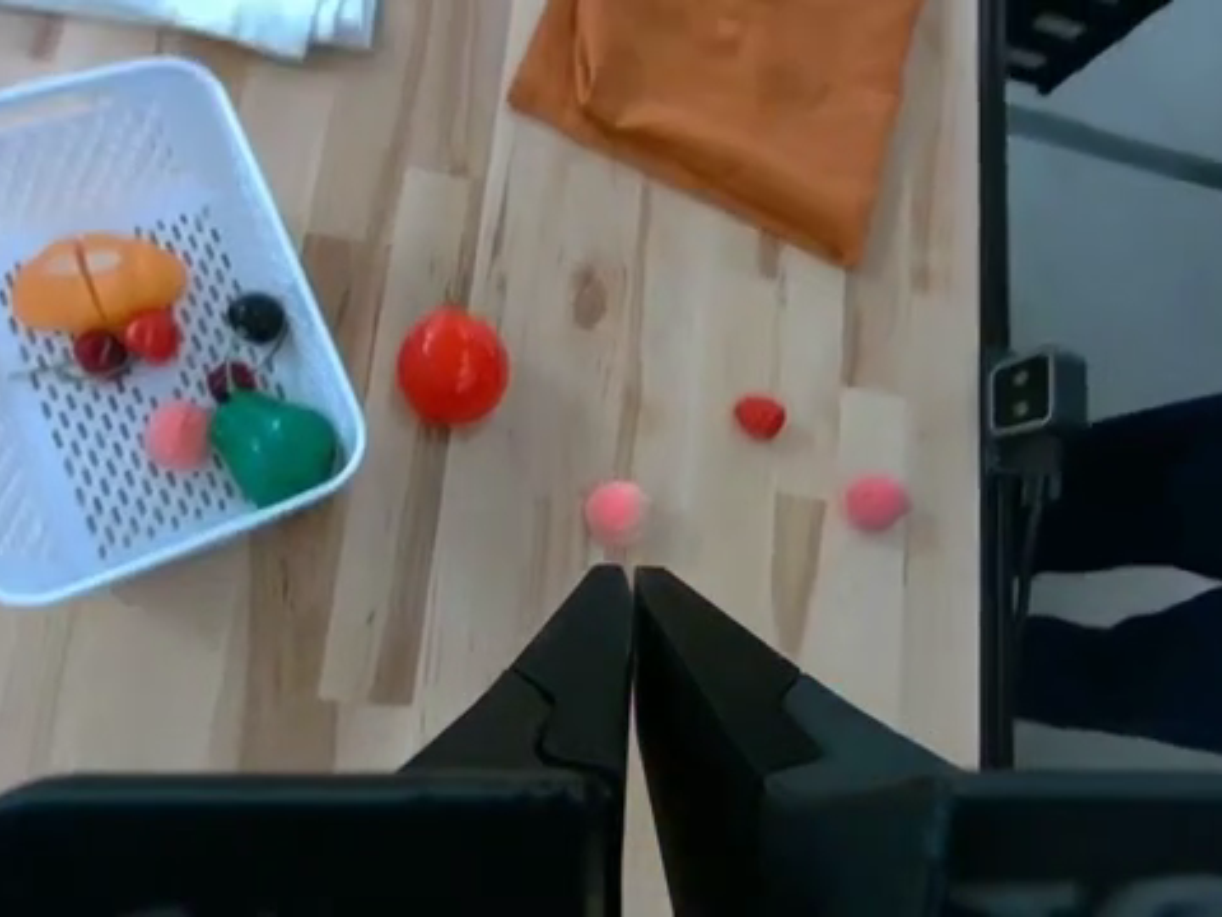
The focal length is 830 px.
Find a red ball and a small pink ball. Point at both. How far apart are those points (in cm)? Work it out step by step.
Red ball: pixel (451, 355), depth ≈ 39.0 cm
Small pink ball: pixel (877, 495), depth ≈ 45.1 cm
Difference across the image ≈ 23.4 cm
Depth difference = 45.1 − 39.0 = 6.1 cm
Distance = √(difference across the image² + depth difference²) = √(23.4² + 6.1²) = 24.2 cm
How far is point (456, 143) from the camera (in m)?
0.452
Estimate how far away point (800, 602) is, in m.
0.450
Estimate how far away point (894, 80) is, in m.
0.523
